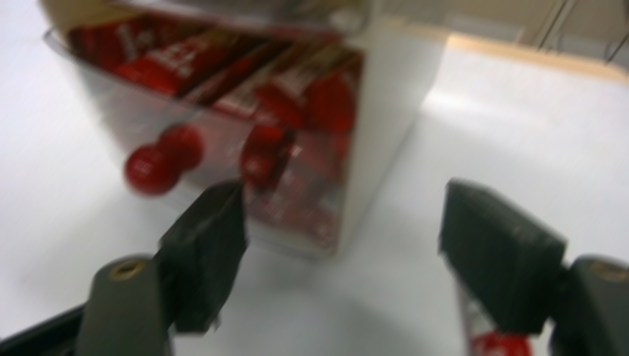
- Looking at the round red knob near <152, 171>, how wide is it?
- 1.6cm.
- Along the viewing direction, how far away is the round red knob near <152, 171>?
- 10.1cm.
